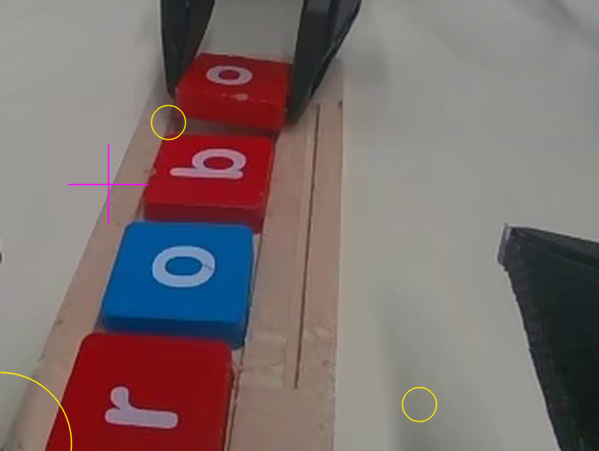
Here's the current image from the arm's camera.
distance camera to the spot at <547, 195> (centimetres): 21
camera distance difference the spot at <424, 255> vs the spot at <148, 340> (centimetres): 4
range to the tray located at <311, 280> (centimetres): 17
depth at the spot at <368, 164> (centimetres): 21
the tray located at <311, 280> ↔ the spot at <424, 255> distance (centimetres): 3
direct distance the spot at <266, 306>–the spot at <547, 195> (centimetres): 9
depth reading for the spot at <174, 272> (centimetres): 16
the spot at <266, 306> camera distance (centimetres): 16
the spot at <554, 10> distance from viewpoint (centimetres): 29
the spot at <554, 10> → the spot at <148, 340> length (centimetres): 22
